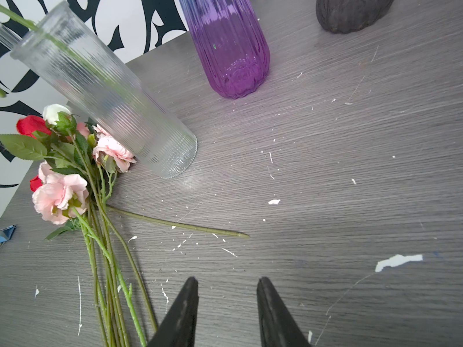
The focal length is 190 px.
Input: For a narrow frame that holds only half the photo, left or right, which half should go in so the dark vase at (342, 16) is included?
A) right B) left
Output: A
Input: For the dark vase to be kept by the crop, which half of the frame should be trimmed off, right or left?
A) right B) left
Output: B
Input: Would a person facing the camera need to reach to their right to get the pink bloom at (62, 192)?
A) no B) yes
Output: B
